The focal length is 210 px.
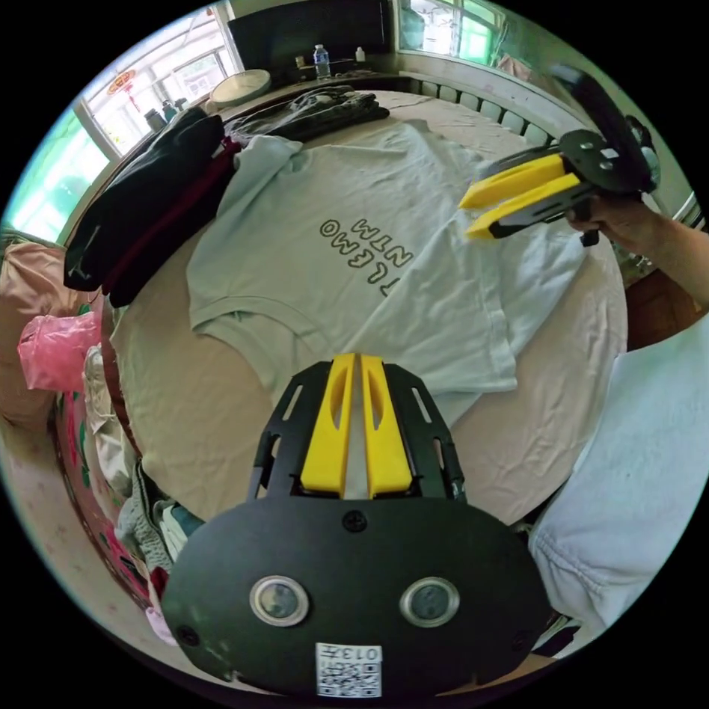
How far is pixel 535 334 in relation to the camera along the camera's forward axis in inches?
7.26

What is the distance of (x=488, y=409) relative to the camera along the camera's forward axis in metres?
0.174

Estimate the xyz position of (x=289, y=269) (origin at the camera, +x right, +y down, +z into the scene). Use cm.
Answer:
(-7.2, -9.3, 21.3)

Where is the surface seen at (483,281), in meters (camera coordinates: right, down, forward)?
(0.137, -0.079, 0.192)

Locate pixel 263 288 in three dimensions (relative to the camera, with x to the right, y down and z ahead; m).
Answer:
(-0.099, -0.072, 0.210)

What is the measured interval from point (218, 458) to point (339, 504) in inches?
8.16

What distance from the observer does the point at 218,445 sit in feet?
0.606

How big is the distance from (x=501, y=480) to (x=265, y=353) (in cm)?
27.2

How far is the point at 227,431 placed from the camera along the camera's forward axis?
0.187 m

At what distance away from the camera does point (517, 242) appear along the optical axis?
0.202 meters

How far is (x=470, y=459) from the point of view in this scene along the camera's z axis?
166mm

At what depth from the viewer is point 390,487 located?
0.195 ft

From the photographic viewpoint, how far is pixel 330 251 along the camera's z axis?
0.704 ft

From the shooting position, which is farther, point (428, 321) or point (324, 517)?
point (428, 321)

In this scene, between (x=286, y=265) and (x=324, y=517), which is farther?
(x=286, y=265)

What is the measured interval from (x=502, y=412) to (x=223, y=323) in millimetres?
307

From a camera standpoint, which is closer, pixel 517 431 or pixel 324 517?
pixel 324 517

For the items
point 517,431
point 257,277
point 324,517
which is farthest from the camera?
point 257,277

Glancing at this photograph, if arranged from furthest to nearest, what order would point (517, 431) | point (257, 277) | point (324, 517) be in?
point (257, 277)
point (517, 431)
point (324, 517)

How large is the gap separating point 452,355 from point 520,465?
144 millimetres

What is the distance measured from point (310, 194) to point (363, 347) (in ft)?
0.755

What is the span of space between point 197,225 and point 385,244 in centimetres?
29.9

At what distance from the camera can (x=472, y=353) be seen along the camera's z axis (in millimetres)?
179
